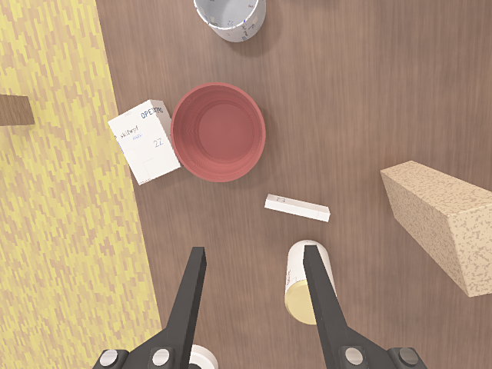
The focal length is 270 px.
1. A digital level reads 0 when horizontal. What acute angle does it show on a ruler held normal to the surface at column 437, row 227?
Approximately 0 degrees
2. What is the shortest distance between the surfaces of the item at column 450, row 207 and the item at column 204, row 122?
Approximately 0.17 metres
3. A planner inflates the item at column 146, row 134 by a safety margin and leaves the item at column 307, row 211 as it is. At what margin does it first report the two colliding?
Approximately 0.14 metres
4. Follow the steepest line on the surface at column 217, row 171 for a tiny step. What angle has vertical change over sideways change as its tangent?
Approximately 64 degrees
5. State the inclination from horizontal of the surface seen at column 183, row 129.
Approximately 64 degrees
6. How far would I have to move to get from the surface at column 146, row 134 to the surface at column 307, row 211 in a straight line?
Approximately 0.27 metres
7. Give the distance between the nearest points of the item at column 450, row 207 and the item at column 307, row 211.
Approximately 0.09 metres
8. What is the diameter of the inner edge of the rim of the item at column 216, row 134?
Approximately 0.13 metres
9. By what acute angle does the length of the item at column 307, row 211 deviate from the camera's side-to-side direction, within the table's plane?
Approximately 10 degrees
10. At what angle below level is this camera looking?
Approximately 72 degrees
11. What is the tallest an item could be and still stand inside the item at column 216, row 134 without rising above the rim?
Approximately 0.05 metres
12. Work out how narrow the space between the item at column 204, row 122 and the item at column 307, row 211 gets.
Approximately 0.05 metres
